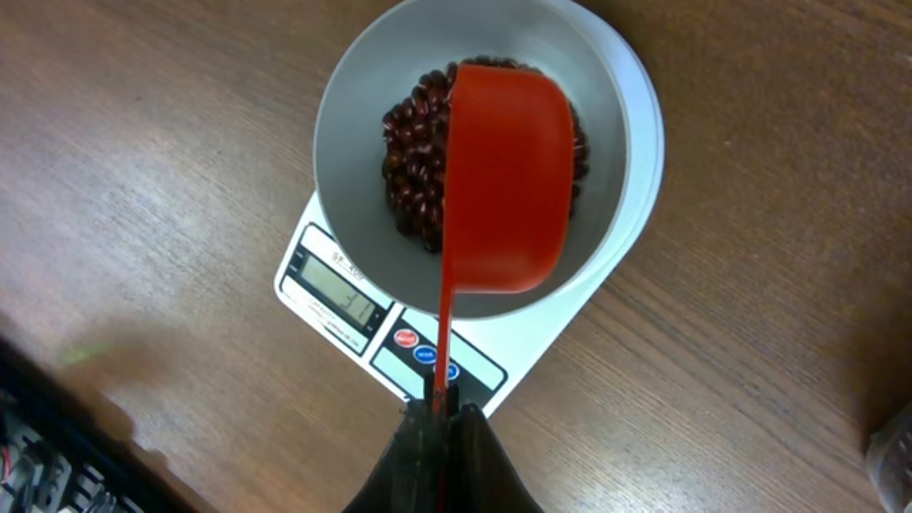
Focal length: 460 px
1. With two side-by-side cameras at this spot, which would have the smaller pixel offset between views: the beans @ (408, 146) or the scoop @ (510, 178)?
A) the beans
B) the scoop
A
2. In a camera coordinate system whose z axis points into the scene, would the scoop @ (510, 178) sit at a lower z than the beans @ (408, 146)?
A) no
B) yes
B
